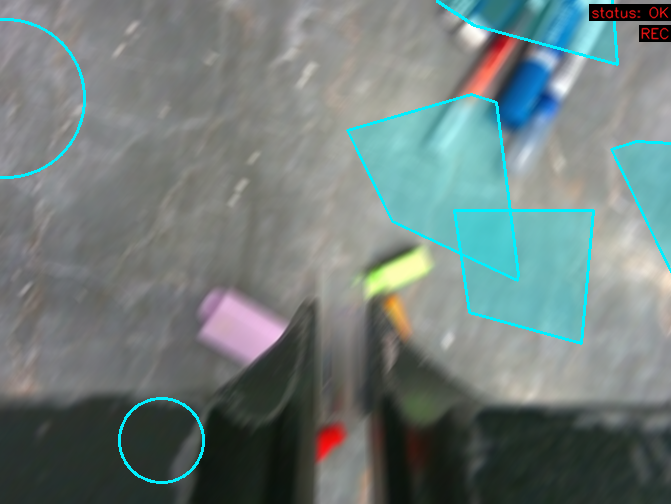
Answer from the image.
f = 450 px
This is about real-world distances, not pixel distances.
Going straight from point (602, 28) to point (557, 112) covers 5 centimeters.
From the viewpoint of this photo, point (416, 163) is 22 centimeters away.
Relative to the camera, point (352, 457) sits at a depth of 24 centimeters.
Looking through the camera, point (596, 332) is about 26 centimeters away.
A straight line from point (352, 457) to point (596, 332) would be 16 centimeters long.
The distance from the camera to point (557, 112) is 23 centimeters.
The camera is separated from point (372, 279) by 22 centimeters.
